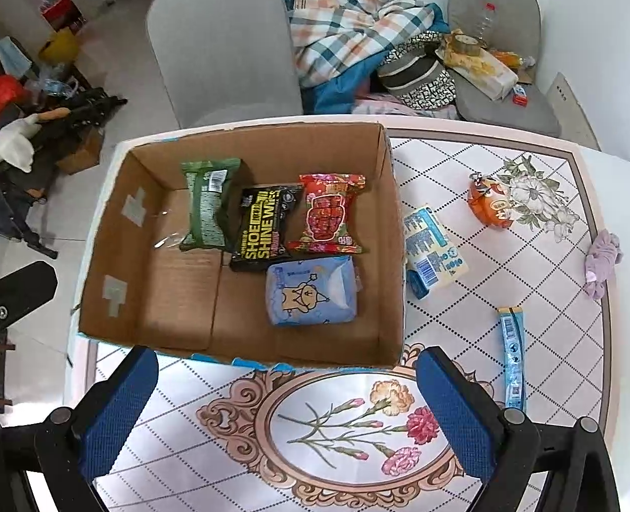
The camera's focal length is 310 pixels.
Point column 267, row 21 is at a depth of 0.60 meters.
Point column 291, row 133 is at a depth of 0.33 meters.
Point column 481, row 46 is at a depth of 0.78 meters.
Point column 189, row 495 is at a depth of 0.30 meters.
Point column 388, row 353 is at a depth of 0.28 meters.
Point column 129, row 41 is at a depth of 1.92 meters.
